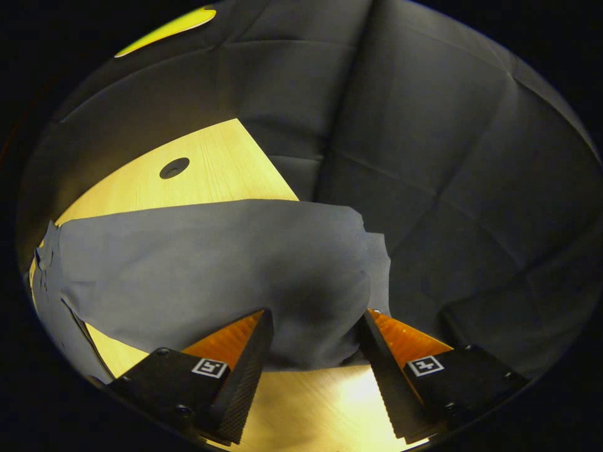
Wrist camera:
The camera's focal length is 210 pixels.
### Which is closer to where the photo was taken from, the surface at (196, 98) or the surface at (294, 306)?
The surface at (294, 306).

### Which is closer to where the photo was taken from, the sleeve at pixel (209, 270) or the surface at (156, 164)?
The sleeve at pixel (209, 270).

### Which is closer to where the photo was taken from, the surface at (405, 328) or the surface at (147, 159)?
The surface at (405, 328).

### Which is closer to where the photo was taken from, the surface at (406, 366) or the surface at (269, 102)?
The surface at (406, 366).

